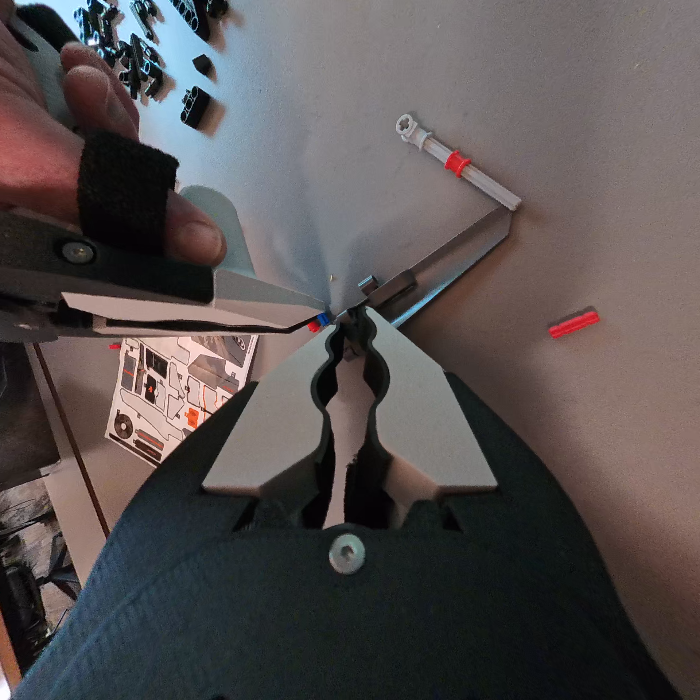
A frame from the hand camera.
Which object lies further away from the lens, the grey table at (543, 408) or the point at (562, 630)? Reply in plain English.
I'd go with the grey table at (543, 408).
